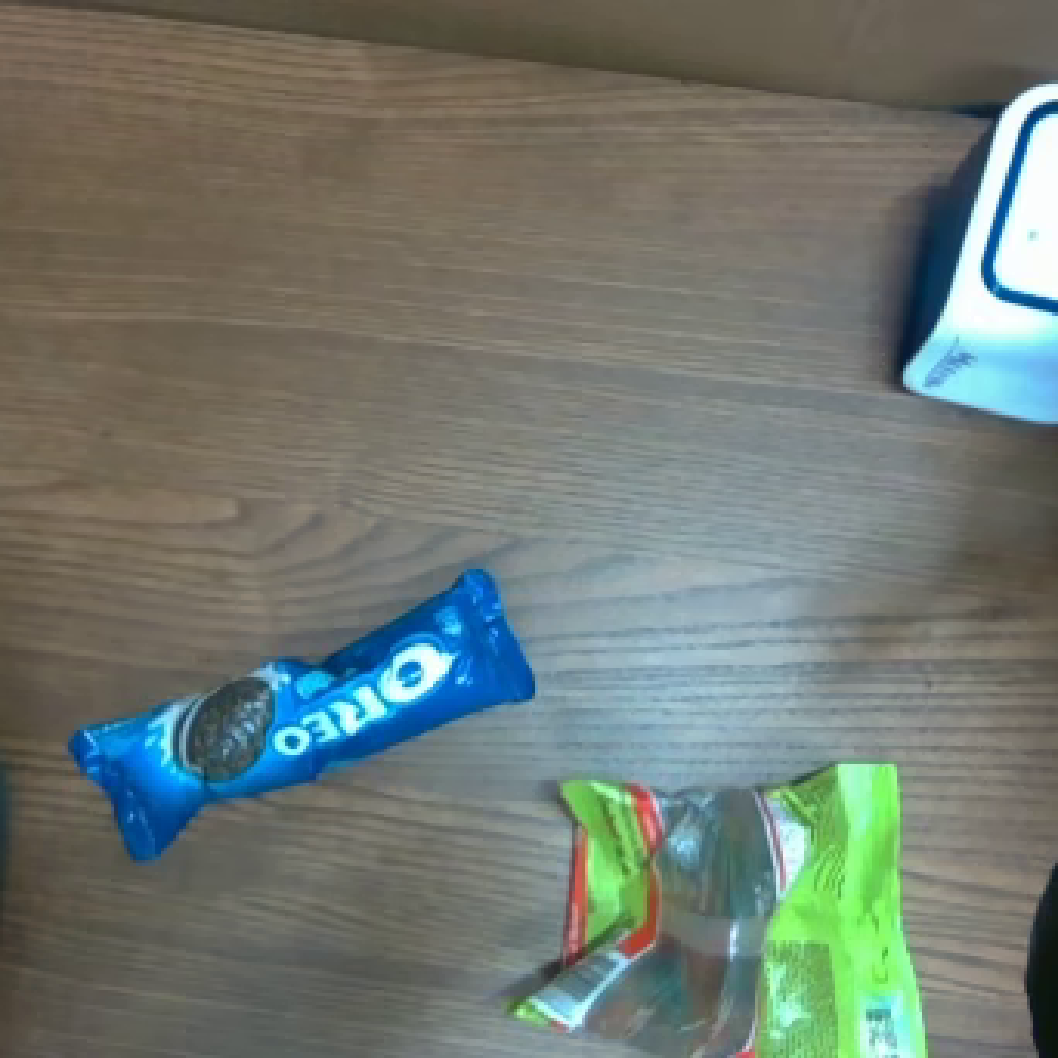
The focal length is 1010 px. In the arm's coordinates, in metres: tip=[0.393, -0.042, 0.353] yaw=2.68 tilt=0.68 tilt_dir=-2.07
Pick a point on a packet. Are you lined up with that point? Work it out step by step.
Packet: pixel (740, 969)
Where the gripper would land, going straight down: (457, 811)
Gap right in the image ≈ 0.110 m
Gap up in the image ≈ -0.057 m
Image right, in the arm's axes = (cos(yaw), sin(yaw)) = (cos(2.68), sin(2.68)) = (-0.895, 0.445)
Image up, in the arm's axes = (-sin(yaw), cos(yaw)) = (-0.445, -0.895)
Move = gap right * image right + gap up * image up = 0.110 * (-0.895, 0.445) + (-0.057) * (-0.445, -0.895) = (-0.073, 0.100) m
Goal = tip + move = (0.393, -0.042) + (-0.073, 0.100) = (0.320, 0.058) m
Length of the move = sqrt((-0.073)^2 + 0.100^2) = 0.124 m
Lined up (within 0.02 m)? 0.124 >= 0.02, so no
